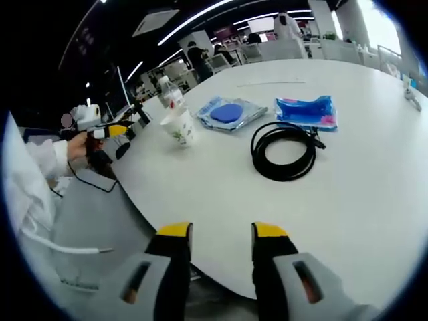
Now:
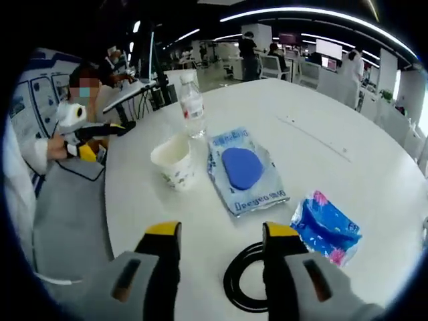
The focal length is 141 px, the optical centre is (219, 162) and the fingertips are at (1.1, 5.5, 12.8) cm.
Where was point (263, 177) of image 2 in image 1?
[244, 110]
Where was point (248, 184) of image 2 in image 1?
[236, 117]
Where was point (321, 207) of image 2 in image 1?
[293, 104]
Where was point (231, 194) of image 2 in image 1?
[227, 124]
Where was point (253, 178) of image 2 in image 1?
[238, 113]
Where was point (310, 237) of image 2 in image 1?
[296, 119]
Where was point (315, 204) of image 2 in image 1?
[287, 101]
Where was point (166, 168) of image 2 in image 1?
[175, 121]
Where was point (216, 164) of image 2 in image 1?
[208, 121]
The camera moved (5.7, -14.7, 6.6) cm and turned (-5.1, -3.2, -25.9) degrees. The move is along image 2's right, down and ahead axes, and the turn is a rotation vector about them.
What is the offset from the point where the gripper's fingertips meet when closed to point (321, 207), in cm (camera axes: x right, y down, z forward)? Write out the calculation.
Match in image 1: (293, 104)
Lens distortion: too large to triangulate
Depth ≈ 19.0 cm
Right of the camera ≈ 17.8 cm
Down from the camera ≈ 8.0 cm
Offset = (right, down, depth) - fingertips = (17.8, 8.0, 19.0) - (1.1, 5.5, 12.8) = (16.7, 2.5, 6.2) cm
If I closed now, would that point be between the fingertips? no
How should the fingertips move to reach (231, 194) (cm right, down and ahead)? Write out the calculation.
Match in image 1: (227, 124)
Lens distortion: small
With the camera's turn undone = (227, 124) rotated by (5.1, 3.2, 25.9) degrees = (254, 120)
Parallax in y = 120 - 194 = -74 px
Pixels from centre = 120 - 162 = -42 px
Depth = (focal length × move down - pixels from centre × move ahead) / parallax = (141 × (-14.7) - (-42) × 6.6) / (-74) = (-2072.7 - (-277.2)) / (-74) = -1795.5 / (-74) = 24.3 cm
Right of the camera ≈ 2.0 cm
Down from the camera ≈ 5.7 cm
Offset = (right, down, depth) - fingertips = (2.0, 5.7, 24.3) - (1.1, 5.5, 12.8) = (0.9, 0.2, 11.5) cm
If I closed now, would that point be between the fingertips? no
